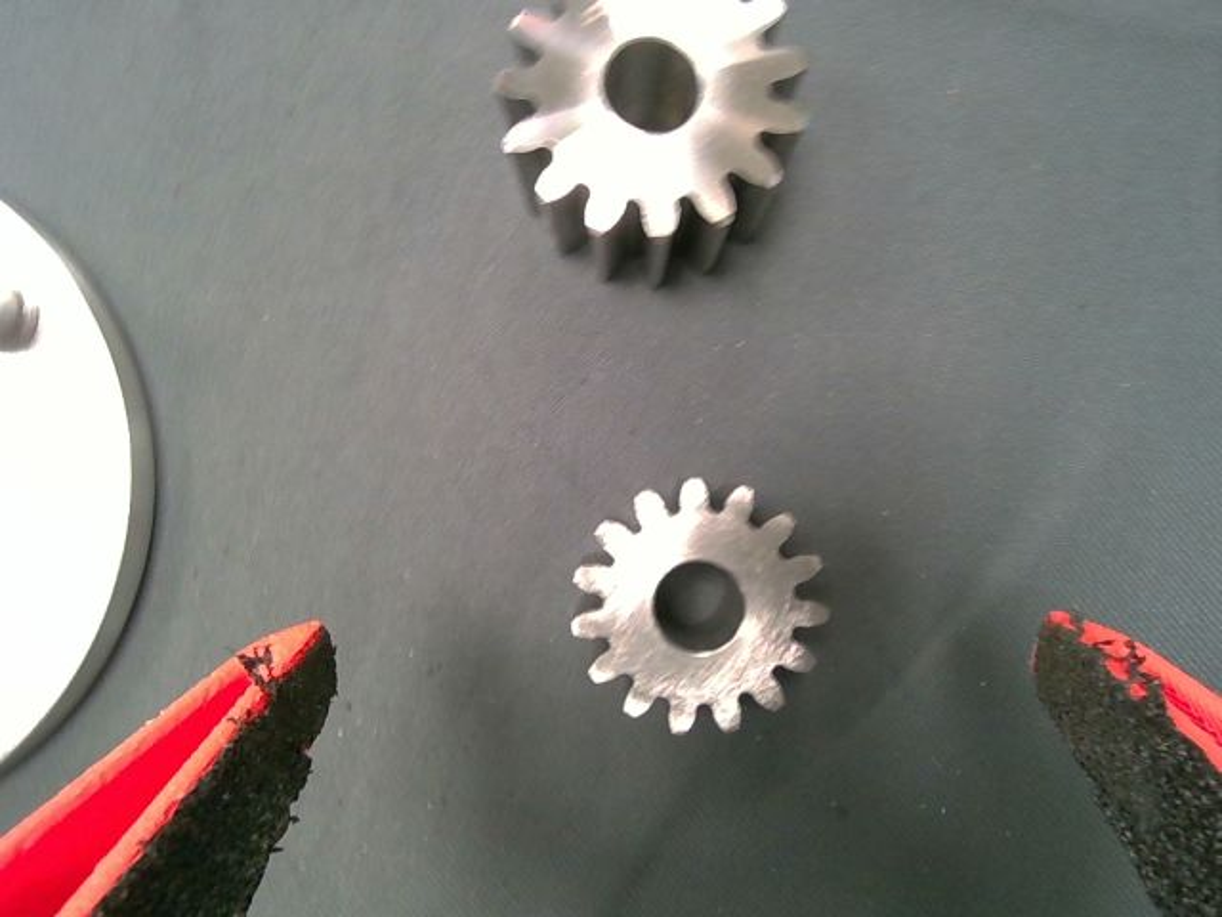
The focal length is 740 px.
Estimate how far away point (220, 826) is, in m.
0.070
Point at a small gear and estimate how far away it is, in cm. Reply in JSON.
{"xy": [701, 533], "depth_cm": 11.7}
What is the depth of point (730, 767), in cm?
13.5
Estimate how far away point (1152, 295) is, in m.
0.135
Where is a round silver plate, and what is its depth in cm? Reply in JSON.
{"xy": [73, 415], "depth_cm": 14.2}
